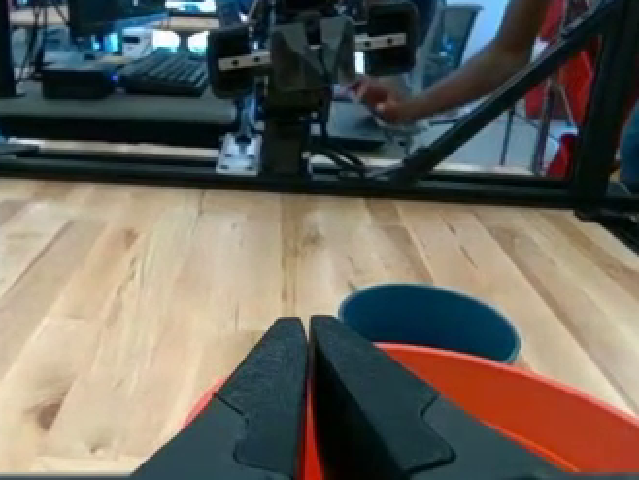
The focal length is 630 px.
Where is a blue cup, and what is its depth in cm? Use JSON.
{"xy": [412, 315], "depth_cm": 31.5}
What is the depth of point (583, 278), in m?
0.573
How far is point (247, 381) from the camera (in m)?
0.078
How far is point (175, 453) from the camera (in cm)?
6.1
